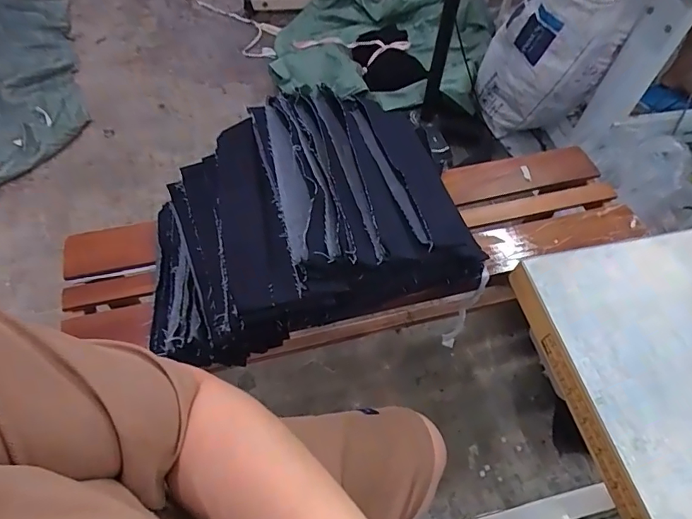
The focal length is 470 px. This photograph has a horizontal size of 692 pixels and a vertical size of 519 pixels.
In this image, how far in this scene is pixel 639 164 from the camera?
1.22m

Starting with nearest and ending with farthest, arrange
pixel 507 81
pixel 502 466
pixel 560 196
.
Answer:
pixel 560 196, pixel 502 466, pixel 507 81

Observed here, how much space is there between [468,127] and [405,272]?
107.5 cm

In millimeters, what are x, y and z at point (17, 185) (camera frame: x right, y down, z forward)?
(-1010, -226, 1456)

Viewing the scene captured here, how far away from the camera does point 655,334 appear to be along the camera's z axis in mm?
423

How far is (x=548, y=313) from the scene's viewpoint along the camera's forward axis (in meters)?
0.43

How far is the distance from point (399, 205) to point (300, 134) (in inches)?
7.01

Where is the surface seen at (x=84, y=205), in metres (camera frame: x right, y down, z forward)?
(-0.789, -0.163, 1.432)

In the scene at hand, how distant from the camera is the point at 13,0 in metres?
2.17

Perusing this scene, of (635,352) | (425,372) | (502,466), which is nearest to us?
(635,352)

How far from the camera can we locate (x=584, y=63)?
126.1 cm

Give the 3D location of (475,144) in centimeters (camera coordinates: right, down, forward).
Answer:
(43.3, -38.2, 158.1)

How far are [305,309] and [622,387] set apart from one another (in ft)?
1.15

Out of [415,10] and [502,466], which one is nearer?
[502,466]

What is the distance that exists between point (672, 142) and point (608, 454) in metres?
1.05

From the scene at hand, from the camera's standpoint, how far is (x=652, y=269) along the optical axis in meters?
0.46

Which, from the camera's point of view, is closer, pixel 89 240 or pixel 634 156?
pixel 89 240

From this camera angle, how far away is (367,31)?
180.3 centimetres

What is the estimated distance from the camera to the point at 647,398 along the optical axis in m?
0.39

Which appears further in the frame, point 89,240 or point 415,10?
point 415,10

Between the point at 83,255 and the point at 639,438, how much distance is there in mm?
804

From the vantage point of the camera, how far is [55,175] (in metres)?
1.49

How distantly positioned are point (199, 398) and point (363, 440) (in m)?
0.28
